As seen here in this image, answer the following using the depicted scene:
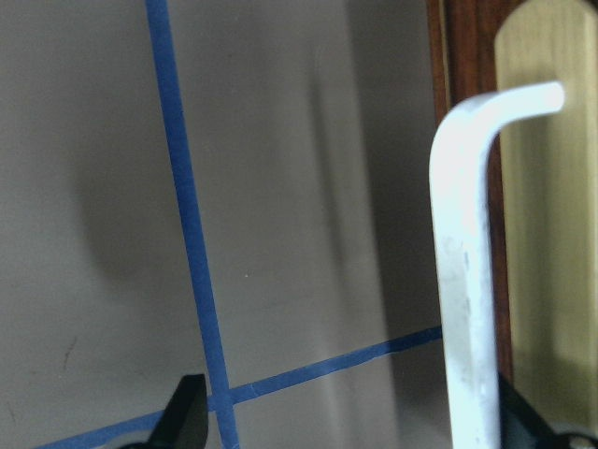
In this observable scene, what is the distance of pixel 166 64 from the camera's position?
217 mm

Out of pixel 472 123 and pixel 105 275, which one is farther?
pixel 105 275

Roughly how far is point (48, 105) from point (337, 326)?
19.8cm

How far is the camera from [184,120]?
8.78 inches

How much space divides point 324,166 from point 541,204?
13.9cm

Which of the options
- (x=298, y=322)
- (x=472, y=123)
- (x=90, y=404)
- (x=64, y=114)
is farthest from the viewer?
(x=298, y=322)

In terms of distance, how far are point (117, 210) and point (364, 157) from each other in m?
0.14

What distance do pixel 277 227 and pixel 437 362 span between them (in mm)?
157

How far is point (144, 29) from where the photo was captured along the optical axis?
21.1 centimetres

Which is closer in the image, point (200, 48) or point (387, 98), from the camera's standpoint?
point (200, 48)

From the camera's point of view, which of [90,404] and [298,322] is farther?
[298,322]

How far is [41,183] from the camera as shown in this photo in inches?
8.02

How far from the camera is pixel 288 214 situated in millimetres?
251

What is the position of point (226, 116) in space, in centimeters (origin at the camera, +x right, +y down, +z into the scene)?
(-4.0, -5.8, 23.1)

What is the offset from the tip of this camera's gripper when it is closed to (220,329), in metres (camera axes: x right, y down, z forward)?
(-0.059, 0.001, 0.085)

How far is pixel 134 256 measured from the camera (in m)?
0.22

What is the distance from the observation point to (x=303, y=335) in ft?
0.87

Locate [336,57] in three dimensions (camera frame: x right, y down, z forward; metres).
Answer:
(0.020, -0.097, 0.249)

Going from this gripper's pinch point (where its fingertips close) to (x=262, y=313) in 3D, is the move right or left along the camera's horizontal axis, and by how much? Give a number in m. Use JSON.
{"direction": "left", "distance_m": 0.036}

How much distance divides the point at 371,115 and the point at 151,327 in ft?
0.57

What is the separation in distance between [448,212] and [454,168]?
0.042 feet

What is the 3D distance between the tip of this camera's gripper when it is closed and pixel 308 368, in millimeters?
114

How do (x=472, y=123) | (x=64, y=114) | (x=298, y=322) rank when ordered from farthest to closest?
(x=298, y=322)
(x=64, y=114)
(x=472, y=123)

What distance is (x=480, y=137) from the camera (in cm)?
12.1

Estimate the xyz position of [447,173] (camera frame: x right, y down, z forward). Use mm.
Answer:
(42, -15, 124)

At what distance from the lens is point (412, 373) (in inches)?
11.83

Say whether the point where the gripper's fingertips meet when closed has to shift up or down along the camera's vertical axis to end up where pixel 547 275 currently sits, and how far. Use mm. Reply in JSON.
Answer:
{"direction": "up", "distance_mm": 42}
